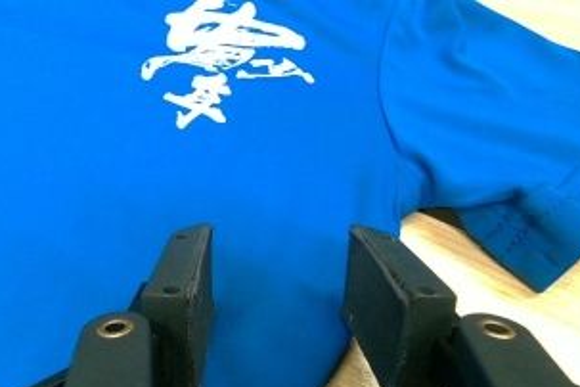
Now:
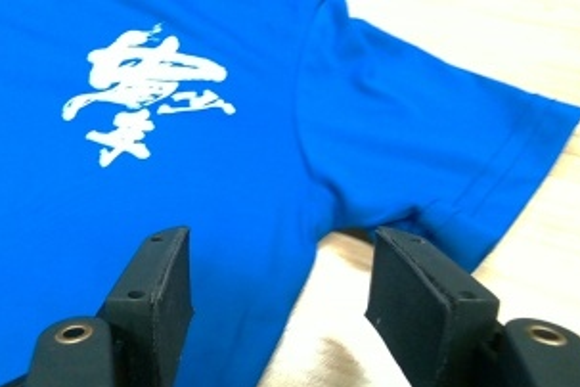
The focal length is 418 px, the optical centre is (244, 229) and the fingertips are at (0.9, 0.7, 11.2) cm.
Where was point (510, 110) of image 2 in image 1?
out of view
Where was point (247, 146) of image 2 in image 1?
[327, 117]
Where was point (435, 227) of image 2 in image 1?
[540, 211]
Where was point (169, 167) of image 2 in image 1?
[244, 134]
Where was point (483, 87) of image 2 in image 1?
out of view
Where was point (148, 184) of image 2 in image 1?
[221, 151]
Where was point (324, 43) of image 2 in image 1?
[413, 14]
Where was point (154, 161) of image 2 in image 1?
[228, 128]
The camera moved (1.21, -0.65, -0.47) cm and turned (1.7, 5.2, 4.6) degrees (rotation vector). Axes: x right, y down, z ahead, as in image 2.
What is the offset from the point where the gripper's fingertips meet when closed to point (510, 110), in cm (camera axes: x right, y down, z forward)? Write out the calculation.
In image 1: out of view, so can't triangulate
Depth ≈ 17.9 cm
Right of the camera = (x − centre x) × depth ÷ focal length = (510 − 244) × 17.9 ÷ 418 = 11.4 cm
Down from the camera = (y − centre y) × depth ÷ focal length = (110 − 229) × 17.9 ÷ 418 = -5.1 cm
From the fingertips = (right, down, depth) − fingertips = (11.4, -5.1, 17.9) − (0.9, 0.7, 11.2) = (10.5, -5.8, 6.7) cm
Would closing now pinch that exact spot? no
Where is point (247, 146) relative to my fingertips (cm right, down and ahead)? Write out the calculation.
In image 1: (327, 117)
Lens distortion: small
With the camera's turn undone = (327, 117) rotated by (-1.7, -5.2, -4.6) degrees = (279, 127)
Shift in x = 279 − 247 = 32 px
Pixels from centre = 279 − 244 = 35 px
Depth = (focal length × move right − pixels from centre × move ahead) ÷ shift = (418 × 1.21 − 35 × (-0.47)) ÷ 32 = (505.78 − (-16.45)) ÷ 32 = 522.23 ÷ 32 = 16.3 cm
Right of the camera = (x − centre x) × depth ÷ focal length = (247 − 244) × 16.3 ÷ 418 = 0.1 cm
Down from the camera = (y − centre y) × depth ÷ focal length = (146 − 229) × 16.3 ÷ 418 = -3.2 cm
From the fingertips = (right, down, depth) − fingertips = (0.1, -3.2, 16.3) − (0.9, 0.7, 11.2) = (-0.8, -3.9, 5.1) cm
Would closing now pinch that exact spot? no
